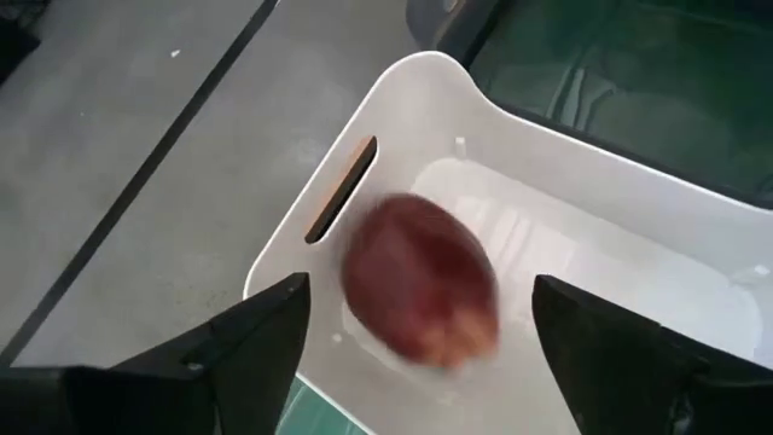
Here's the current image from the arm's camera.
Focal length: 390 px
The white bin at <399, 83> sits 10.3 centimetres from the gripper's fingertips.
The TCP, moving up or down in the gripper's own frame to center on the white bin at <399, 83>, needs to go 5.4 centimetres up.
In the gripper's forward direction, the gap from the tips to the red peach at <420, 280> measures 4.6 centimetres.
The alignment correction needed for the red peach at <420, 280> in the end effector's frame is 0.2 centimetres right and 2.2 centimetres down.
